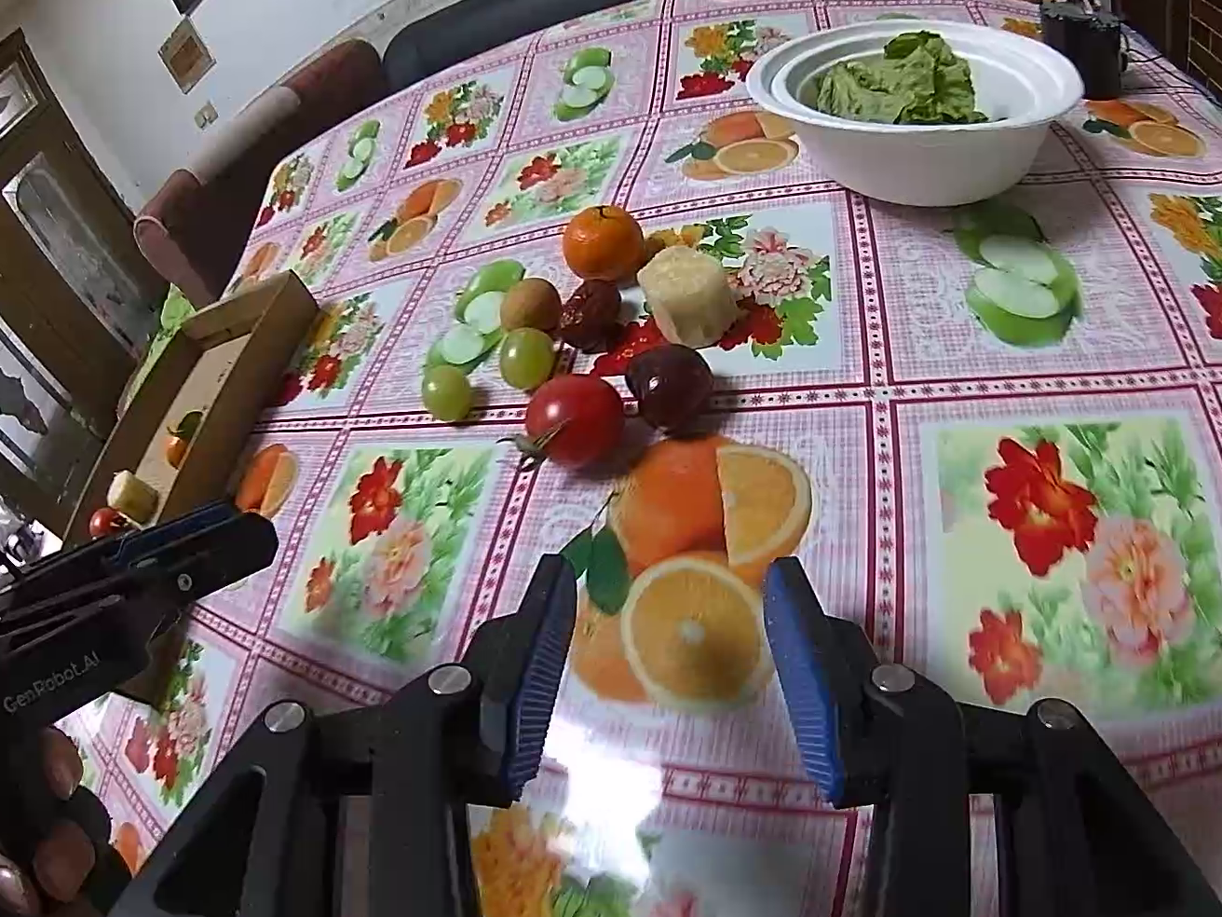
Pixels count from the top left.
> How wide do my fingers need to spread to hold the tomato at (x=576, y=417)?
3.5 centimeters
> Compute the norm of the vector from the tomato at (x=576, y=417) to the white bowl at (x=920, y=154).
15.5 centimeters
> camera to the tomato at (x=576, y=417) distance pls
18.3 centimeters
